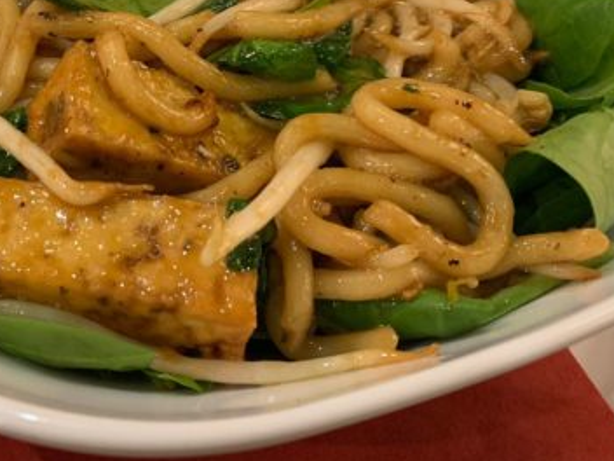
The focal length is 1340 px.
> If I'm looking through this camera, how far away is the green leaf located at column 438, row 309? Answer in a sentence.
Along the camera's viewing axis, the green leaf located at column 438, row 309 is 29.0 centimeters out.
> Camera distance of the point at column 555, row 63? Answer in a sentence.
By my estimate, the point at column 555, row 63 is 36.6 centimeters from the camera.
> Could you estimate how far the bowl rim located at column 145, row 426 is from the camera? Answer in a sentence.
The range from the camera to the bowl rim located at column 145, row 426 is 24.1 centimeters.
> How far into the scene is the noodle pile located at column 163, row 72, counting from the camera? Answer in a sentence.
Relative to the camera, the noodle pile located at column 163, row 72 sits at a depth of 32.9 centimeters.
> What distance separates the point at column 171, row 252 from the camera? Answer in a sentence.
From the viewpoint of this photo, the point at column 171, row 252 is 27.9 centimeters away.
> How much distance separates the camera from the point at column 363, row 316? Answer in a sentence.
Looking through the camera, the point at column 363, row 316 is about 29.9 centimeters away.
> If you measured straight from the noodle pile located at column 163, row 72 to the green leaf located at column 438, row 309 with a ruler, what would you get? Answer in a sentence.
distance from the noodle pile located at column 163, row 72 to the green leaf located at column 438, row 309 is roughly 8.8 centimeters
